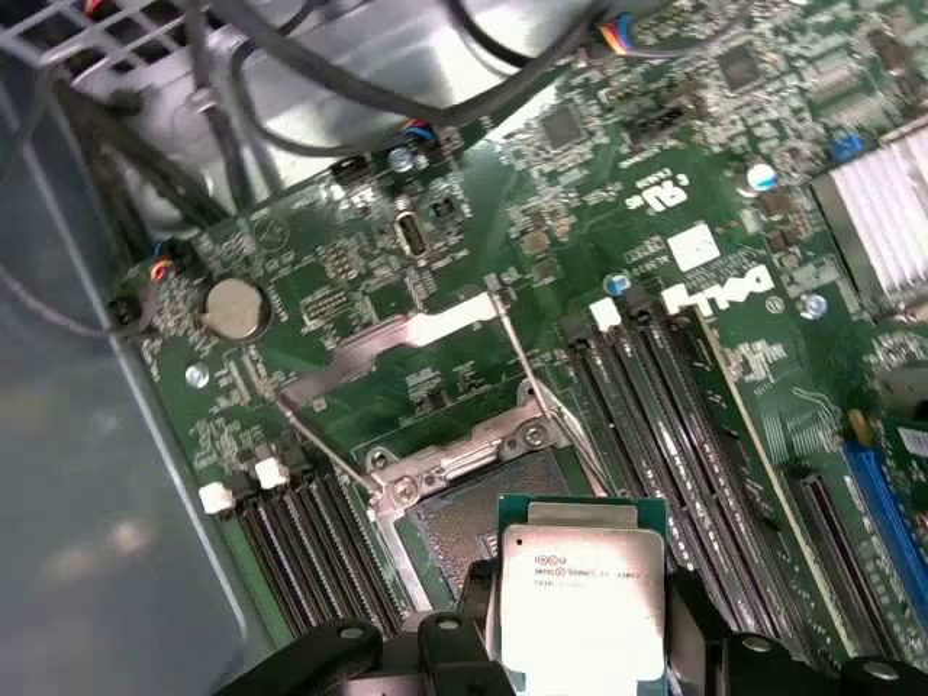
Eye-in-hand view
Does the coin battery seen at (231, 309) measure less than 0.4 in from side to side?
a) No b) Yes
a)
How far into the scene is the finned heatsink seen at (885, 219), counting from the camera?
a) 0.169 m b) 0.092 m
a)
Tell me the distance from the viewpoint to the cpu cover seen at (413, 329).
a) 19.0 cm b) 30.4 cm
a)
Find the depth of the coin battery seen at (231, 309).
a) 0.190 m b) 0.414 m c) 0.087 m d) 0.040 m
a)
